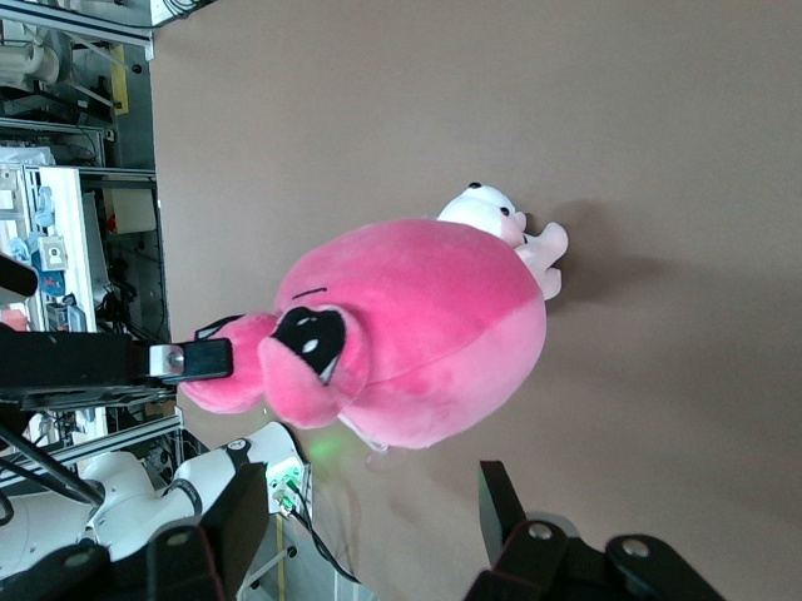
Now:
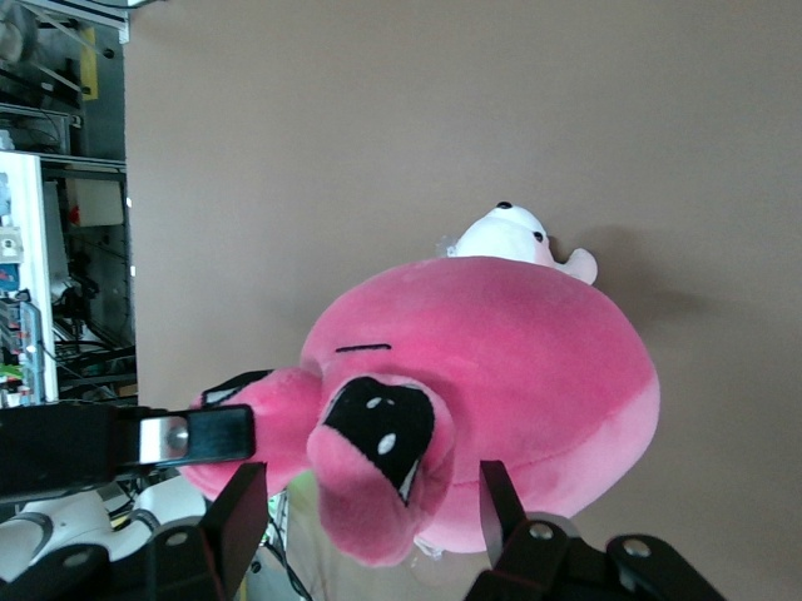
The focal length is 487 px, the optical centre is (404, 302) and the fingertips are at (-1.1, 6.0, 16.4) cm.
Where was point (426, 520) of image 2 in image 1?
[344, 398]
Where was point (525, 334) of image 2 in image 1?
[423, 270]
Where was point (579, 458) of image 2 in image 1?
[467, 358]
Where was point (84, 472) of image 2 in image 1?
[111, 376]
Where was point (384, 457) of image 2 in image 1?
[309, 353]
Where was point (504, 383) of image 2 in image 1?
[405, 306]
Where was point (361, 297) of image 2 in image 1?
[310, 257]
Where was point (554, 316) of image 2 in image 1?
[448, 256]
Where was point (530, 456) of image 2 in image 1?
[428, 358]
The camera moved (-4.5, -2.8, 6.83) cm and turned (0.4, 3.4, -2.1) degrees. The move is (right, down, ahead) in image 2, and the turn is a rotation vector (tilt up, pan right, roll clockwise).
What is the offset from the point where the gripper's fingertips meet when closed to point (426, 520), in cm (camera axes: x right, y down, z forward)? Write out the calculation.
In image 1: (344, 398)
Lens distortion: small
Corrected for the turn = (344, 398) rotated by (-0.4, -3.4, 2.1) degrees = (311, 400)
Shift in y = 400 − 520 = -120 px
Pixels from centre = 400 − 302 = 98 px
Depth = (focal length × move down − pixels from centre × move ahead) / shift = (487 × (-2.8) − 98 × 6.83) / (-120) = (-1363.6 − 669.34) / (-120) = -2032.94 / (-120) = 16.9 cm
Right of the camera = (x − centre x) × depth / focal length = (426 − 404) × 16.9 / 487 = 0.8 cm
Down from the camera = (y − centre y) × depth / focal length = (520 − 302) × 16.9 / 487 = 7.6 cm
Offset = (right, down, depth) − fingertips = (0.8, 7.6, 16.9) − (-1.1, 6.0, 16.4) = (1.9, 1.6, 0.5) cm
Would the fingertips close on that exact spot? maybe
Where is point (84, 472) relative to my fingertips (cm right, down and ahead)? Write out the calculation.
In image 1: (111, 376)
Lens distortion: small
Corrected for the turn = (111, 376) rotated by (-0.4, -3.4, 2.1) degrees = (67, 371)
Shift in y = 371 − 472 = -101 px
Pixels from centre = 371 − 302 = 69 px
Depth = (focal length × move down − pixels from centre × move ahead) / shift = (487 × (-2.8) − 69 × 6.83) / (-101) = (-1363.6 − 471.27) / (-101) = -1834.87 / (-101) = 18.2 cm
Right of the camera = (x − centre x) × depth / focal length = (84 − 404) × 18.2 / 487 = -12.0 cm
Down from the camera = (y − centre y) × depth / focal length = (472 − 302) × 18.2 / 487 = 6.4 cm
Offset = (right, down, depth) − fingertips = (-12.0, 6.4, 18.2) − (-1.1, 6.0, 16.4) = (-10.9, 0.4, 1.8) cm
Would the fingertips close on that exact spot? no
